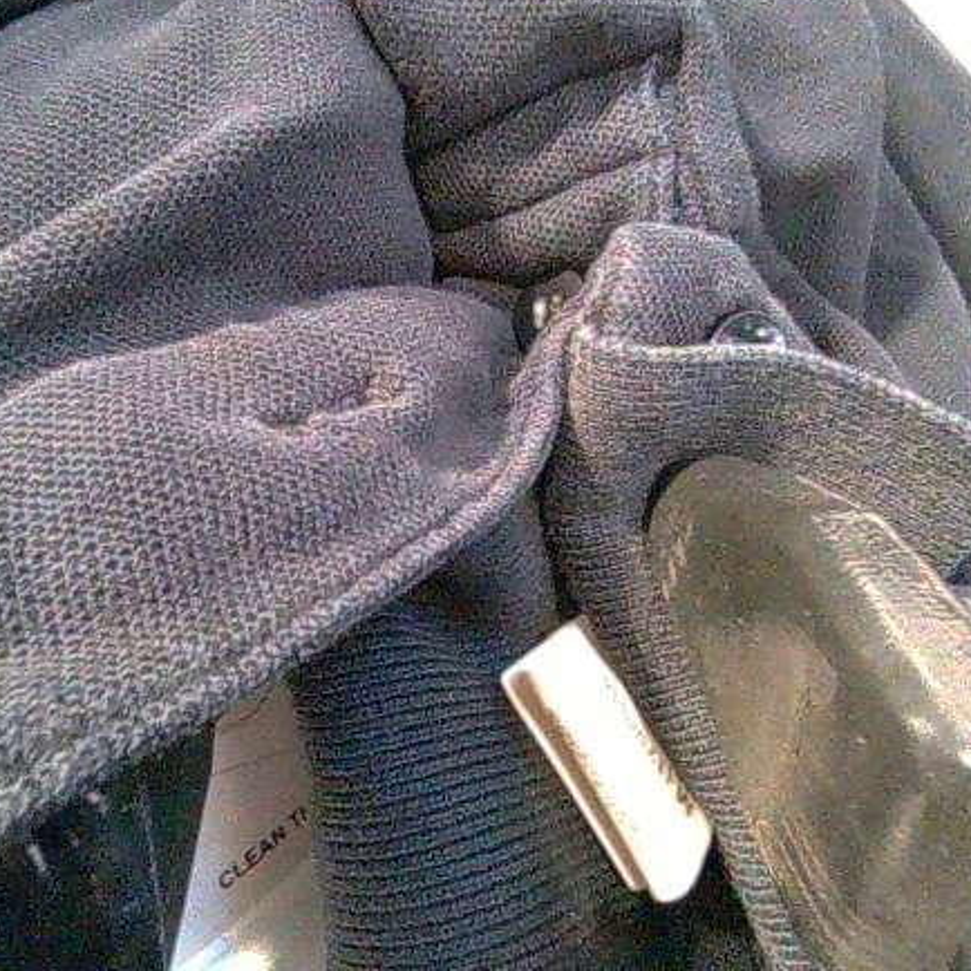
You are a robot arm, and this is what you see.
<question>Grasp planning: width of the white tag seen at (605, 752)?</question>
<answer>Probably around 1.0 centimeters.</answer>
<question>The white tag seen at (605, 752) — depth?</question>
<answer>Somewhere near 9.0 centimeters.</answer>
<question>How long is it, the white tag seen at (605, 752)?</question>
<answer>Somewhere around 2.6 centimeters.</answer>
